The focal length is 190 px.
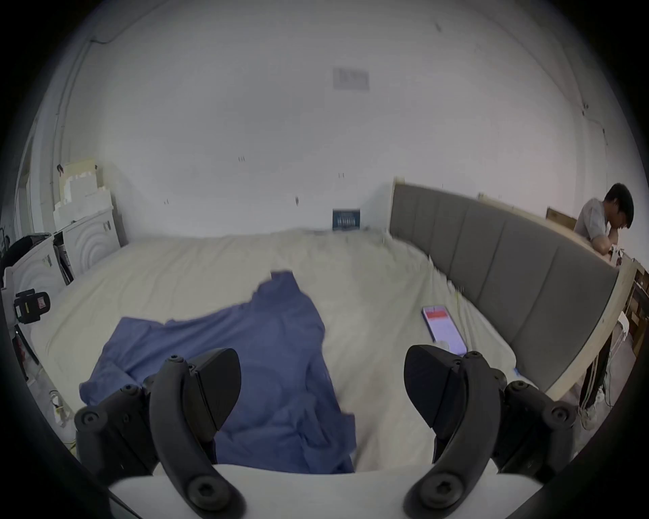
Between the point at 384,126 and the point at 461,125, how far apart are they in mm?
643

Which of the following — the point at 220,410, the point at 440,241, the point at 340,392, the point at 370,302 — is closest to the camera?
the point at 220,410

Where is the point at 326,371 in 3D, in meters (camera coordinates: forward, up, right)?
(0.323, -0.210, 0.002)

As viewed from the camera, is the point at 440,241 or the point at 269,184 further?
the point at 269,184

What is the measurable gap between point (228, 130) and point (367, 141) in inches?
33.71

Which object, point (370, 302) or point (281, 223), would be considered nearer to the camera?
point (370, 302)

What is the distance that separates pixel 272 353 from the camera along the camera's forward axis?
0.362m

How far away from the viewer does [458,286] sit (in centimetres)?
50.9

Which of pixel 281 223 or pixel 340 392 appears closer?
pixel 340 392

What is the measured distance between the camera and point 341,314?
0.480 meters

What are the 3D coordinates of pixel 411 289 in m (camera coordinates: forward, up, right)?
(0.545, -0.090, 0.263)

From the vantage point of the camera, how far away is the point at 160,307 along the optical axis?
1.469ft

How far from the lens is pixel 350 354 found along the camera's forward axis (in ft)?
1.213

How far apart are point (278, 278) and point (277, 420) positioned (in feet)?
1.286

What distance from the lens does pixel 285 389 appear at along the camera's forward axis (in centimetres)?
29.3

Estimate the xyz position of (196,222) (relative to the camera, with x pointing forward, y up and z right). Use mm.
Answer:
(1129, 261, -892)

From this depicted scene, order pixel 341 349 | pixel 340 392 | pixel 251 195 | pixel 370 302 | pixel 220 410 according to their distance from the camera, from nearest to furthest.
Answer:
pixel 220 410
pixel 340 392
pixel 341 349
pixel 370 302
pixel 251 195

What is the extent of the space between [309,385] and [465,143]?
5.490 ft

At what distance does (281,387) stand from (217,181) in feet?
3.948

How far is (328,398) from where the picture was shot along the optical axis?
0.902ft

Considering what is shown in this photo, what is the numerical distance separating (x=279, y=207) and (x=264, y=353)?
95.7 centimetres

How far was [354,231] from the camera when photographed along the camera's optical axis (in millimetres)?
1122

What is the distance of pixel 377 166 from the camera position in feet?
3.523
